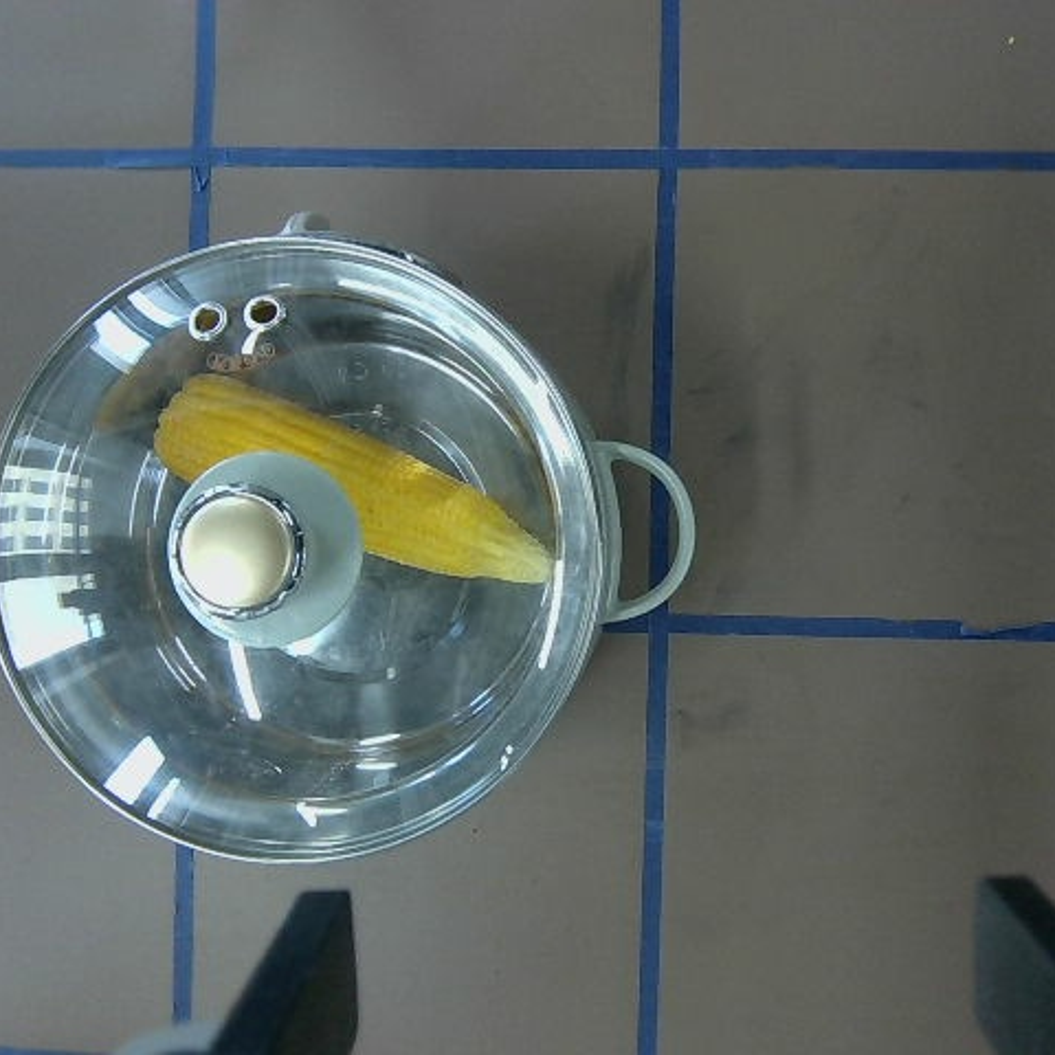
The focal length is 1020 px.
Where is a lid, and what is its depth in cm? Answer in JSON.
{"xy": [425, 704], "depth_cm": 47.9}
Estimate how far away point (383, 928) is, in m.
0.527
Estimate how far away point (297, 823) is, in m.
0.402
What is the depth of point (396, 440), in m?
0.479
